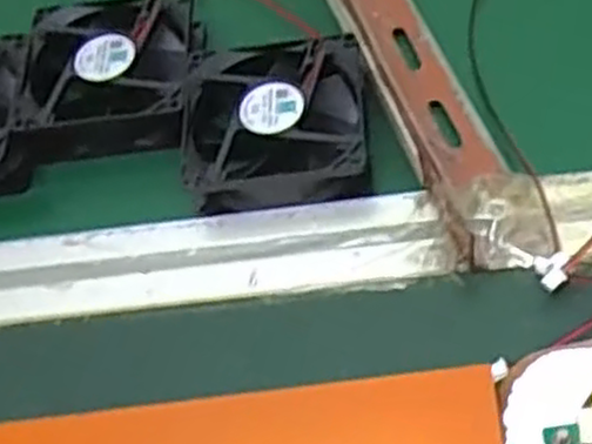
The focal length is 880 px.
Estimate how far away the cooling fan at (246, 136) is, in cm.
40.1
